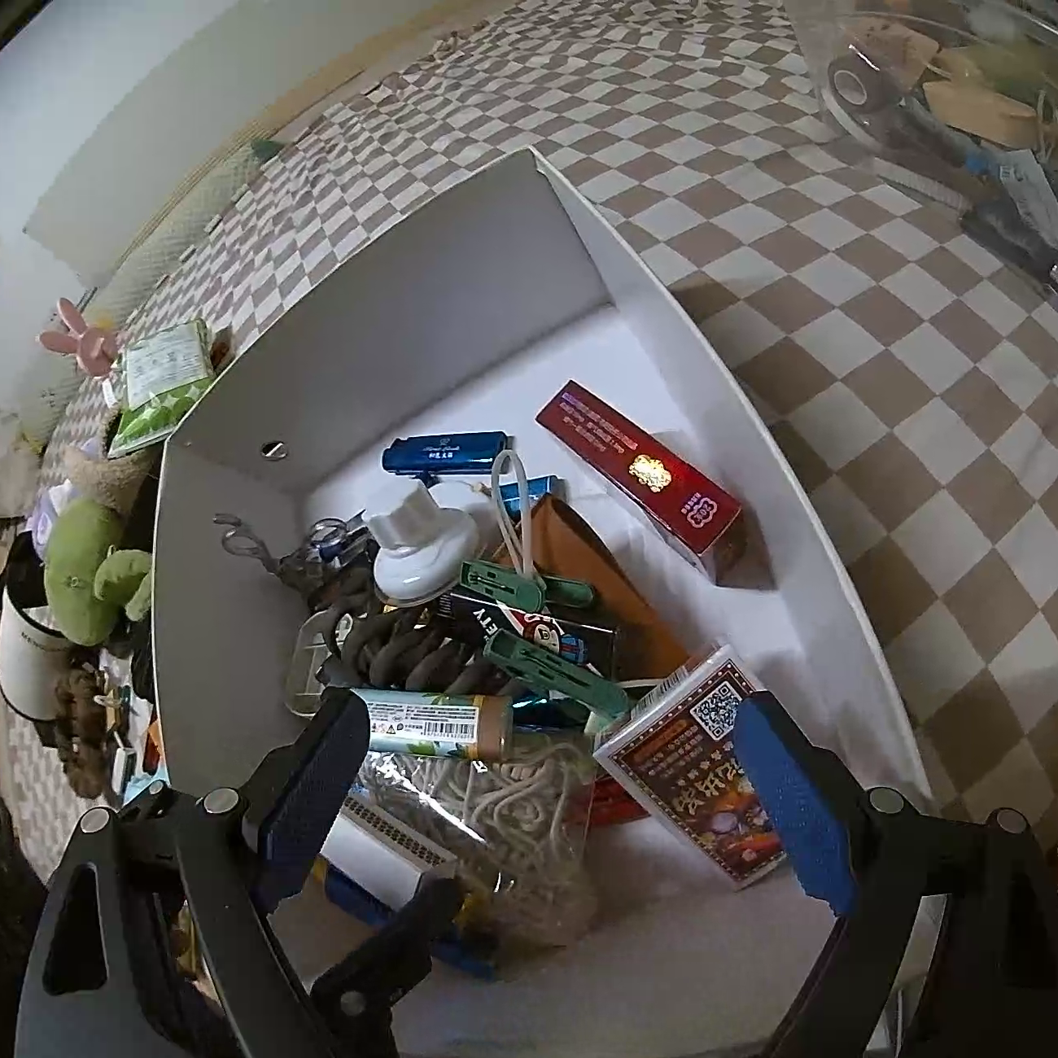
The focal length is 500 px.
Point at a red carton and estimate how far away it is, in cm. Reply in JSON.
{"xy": [701, 519], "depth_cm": 16.1}
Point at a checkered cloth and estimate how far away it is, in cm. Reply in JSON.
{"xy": [967, 435], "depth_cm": 18.2}
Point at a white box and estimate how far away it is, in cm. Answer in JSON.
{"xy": [501, 291], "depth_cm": 23.7}
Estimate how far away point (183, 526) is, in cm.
22.5
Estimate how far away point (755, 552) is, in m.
0.200
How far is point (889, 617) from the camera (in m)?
0.181
